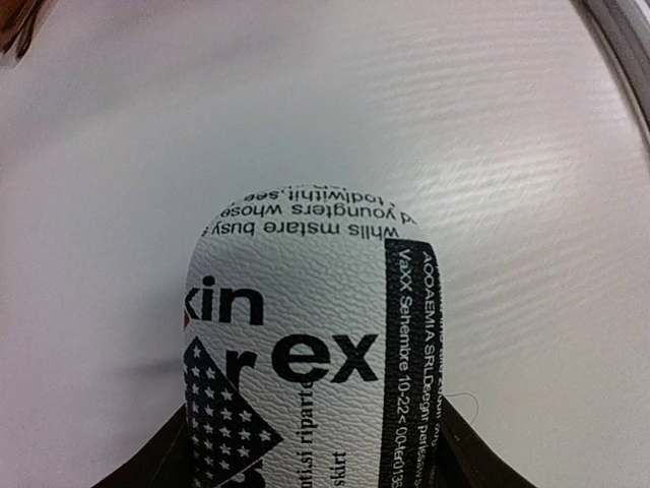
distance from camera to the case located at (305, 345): 65mm
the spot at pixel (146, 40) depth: 121mm
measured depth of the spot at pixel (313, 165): 107mm
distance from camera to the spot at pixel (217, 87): 114mm
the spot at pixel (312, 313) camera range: 67mm
